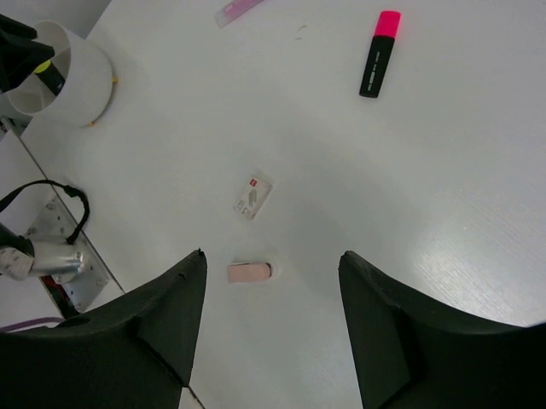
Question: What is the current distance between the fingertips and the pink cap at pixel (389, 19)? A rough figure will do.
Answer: about 39 centimetres

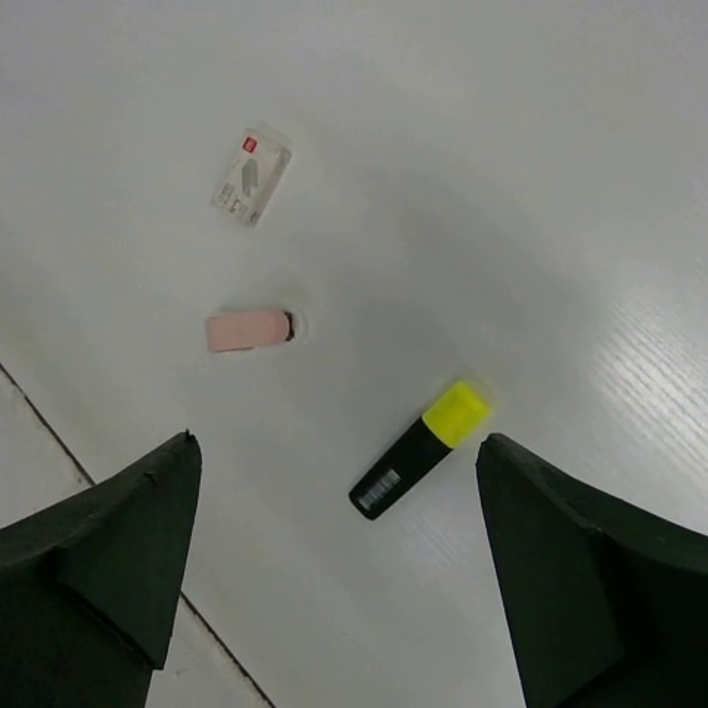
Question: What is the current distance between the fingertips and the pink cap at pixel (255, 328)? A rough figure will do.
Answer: about 22 centimetres

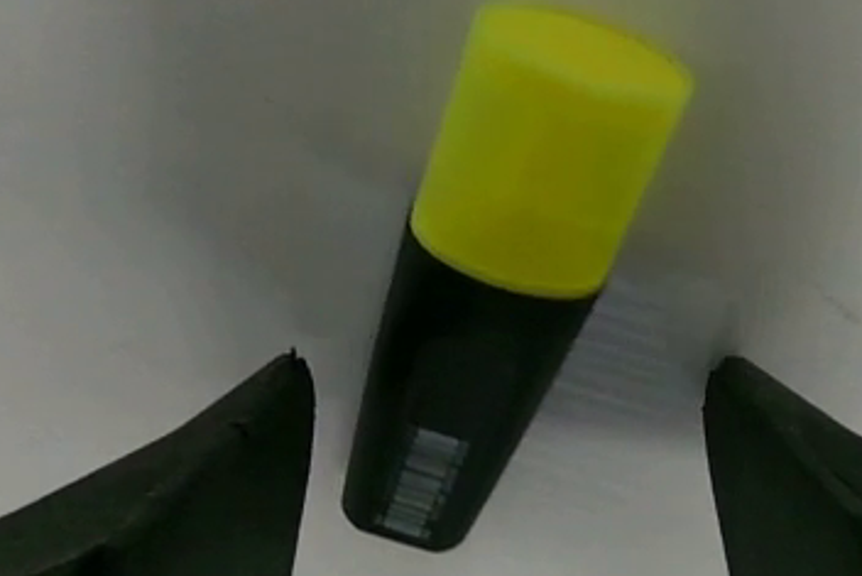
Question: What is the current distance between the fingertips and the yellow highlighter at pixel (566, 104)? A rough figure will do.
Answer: about 5 centimetres

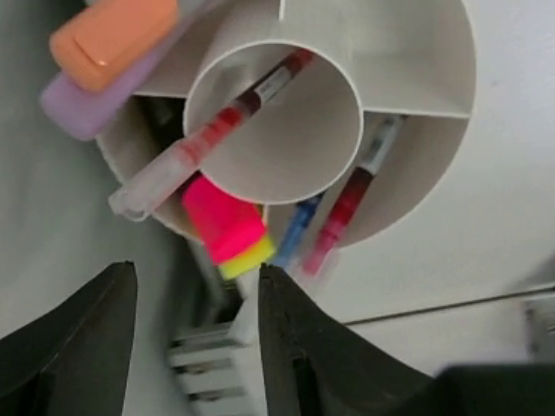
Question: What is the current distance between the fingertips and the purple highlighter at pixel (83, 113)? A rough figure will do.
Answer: about 8 centimetres

